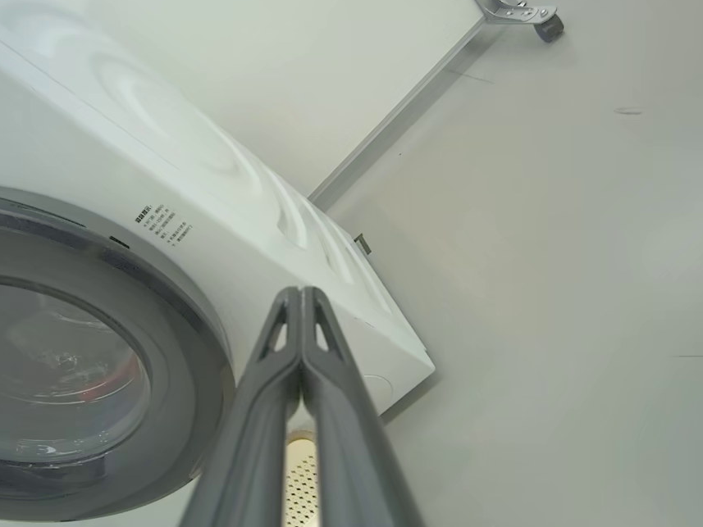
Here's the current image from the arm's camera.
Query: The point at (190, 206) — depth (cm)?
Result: 34.2 centimetres.
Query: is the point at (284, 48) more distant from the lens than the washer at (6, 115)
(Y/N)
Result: Y.
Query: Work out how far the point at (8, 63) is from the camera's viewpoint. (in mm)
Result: 253 millimetres.
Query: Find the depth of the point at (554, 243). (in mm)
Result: 599 millimetres.
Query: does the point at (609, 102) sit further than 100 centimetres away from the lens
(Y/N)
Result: N.
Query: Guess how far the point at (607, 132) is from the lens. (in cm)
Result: 64.5 centimetres.
